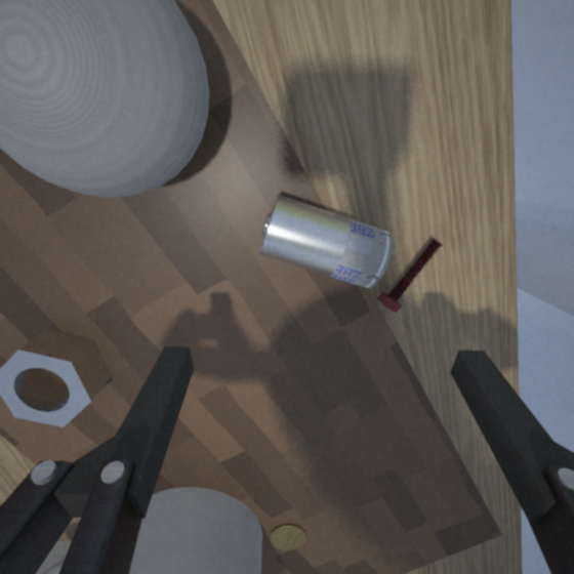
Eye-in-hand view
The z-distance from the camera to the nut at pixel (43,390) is 16.9 centimetres.
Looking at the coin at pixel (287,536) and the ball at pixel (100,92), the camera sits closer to the ball.
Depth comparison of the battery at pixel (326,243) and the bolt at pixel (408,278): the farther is the bolt.
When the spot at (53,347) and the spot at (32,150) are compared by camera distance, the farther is the spot at (53,347).
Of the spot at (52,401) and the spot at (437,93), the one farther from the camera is the spot at (52,401).
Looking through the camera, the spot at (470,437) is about 20.0 centimetres away.
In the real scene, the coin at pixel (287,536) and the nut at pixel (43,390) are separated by 17.5 centimetres, point to point.
